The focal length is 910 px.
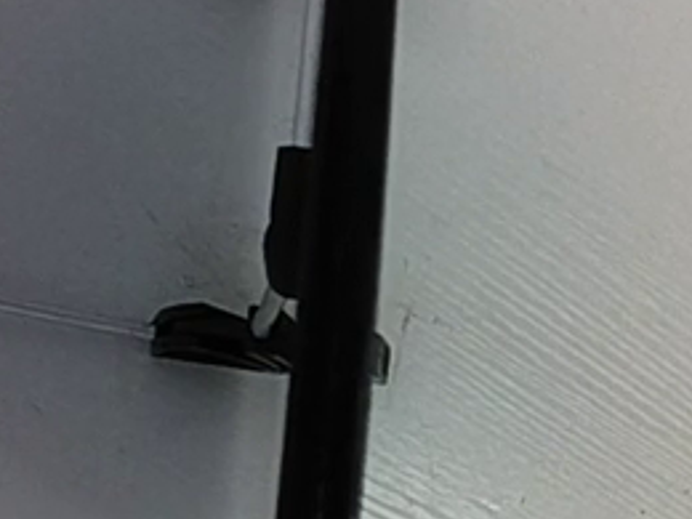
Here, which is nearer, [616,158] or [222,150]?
[222,150]

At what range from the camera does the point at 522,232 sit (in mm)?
329

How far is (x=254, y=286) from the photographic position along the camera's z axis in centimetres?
29.1

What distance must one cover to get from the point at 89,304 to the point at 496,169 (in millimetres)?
155

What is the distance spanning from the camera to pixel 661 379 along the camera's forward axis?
0.332 m

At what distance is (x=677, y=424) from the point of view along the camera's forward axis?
330 mm

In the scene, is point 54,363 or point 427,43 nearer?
point 54,363

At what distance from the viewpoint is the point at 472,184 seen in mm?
327

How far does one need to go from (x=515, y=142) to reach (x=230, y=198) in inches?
4.46

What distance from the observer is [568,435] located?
0.313 metres

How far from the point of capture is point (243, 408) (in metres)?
0.280

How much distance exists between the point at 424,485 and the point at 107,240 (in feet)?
0.425

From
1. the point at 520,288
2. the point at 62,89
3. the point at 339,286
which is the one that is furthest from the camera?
the point at 520,288

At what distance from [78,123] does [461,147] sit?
0.137 metres

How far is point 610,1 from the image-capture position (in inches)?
14.75

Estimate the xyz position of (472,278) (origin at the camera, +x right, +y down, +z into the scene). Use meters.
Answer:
(0.044, 0.007, 0.317)

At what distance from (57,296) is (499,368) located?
0.150 metres

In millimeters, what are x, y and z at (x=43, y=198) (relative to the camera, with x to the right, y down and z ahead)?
(-96, -19, 276)

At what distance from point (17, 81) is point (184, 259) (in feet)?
0.270

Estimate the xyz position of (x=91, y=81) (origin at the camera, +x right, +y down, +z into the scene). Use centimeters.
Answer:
(-8.5, -6.0, 29.1)

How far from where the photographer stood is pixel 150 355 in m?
0.274

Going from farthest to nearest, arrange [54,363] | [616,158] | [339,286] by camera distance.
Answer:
[616,158]
[54,363]
[339,286]
